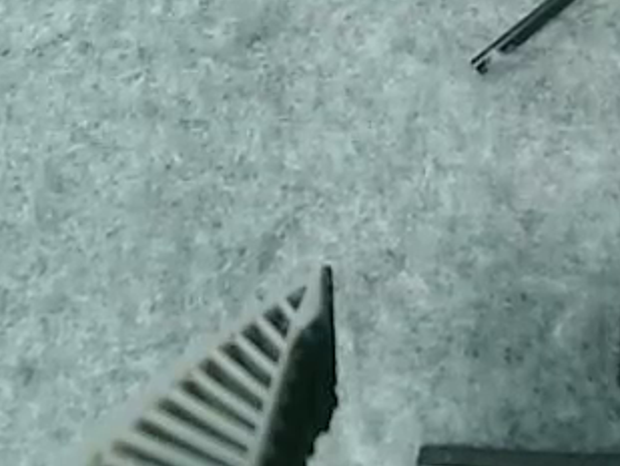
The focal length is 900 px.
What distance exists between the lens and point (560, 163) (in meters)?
0.175

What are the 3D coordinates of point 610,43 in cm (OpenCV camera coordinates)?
(6.2, -3.9, 17.8)

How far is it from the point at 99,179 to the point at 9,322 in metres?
0.035

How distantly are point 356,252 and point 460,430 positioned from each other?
4.1 centimetres

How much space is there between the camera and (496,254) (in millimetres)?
173

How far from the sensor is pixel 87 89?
0.718ft

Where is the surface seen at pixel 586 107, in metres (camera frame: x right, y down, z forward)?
(0.056, -0.025, 0.176)

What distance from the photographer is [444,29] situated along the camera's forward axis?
0.631 ft

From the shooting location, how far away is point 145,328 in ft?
0.638

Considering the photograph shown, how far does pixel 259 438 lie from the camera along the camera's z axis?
0.095 metres

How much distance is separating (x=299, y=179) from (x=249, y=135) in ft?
0.055

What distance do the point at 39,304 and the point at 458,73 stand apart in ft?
0.334

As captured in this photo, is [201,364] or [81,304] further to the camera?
[81,304]

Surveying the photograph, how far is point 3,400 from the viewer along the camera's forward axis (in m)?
0.201

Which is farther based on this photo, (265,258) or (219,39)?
(219,39)

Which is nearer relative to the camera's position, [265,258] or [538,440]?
[538,440]

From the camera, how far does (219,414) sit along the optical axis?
0.330ft

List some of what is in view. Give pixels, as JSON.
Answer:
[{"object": "black cord", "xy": [530, 464]}]
